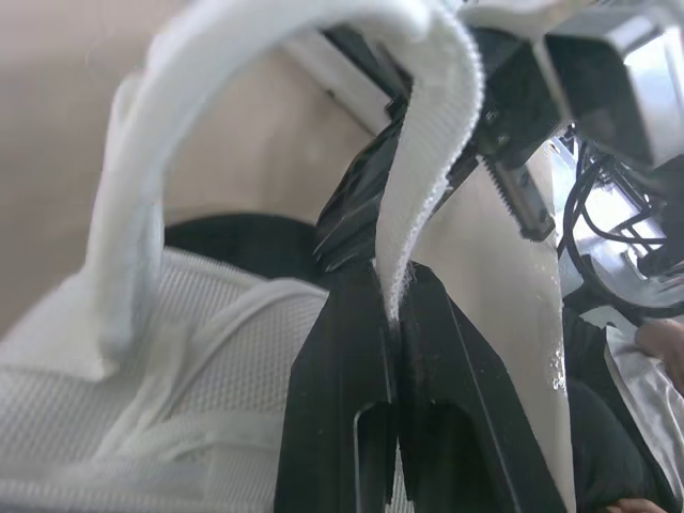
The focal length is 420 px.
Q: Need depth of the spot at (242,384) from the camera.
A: approximately 8.7 centimeters
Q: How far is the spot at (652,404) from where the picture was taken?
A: approximately 80.8 centimeters
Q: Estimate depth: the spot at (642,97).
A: approximately 10.3 centimeters
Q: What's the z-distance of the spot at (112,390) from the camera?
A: approximately 7.5 centimeters
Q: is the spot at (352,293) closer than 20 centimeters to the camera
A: yep
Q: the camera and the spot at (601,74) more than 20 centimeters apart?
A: nope
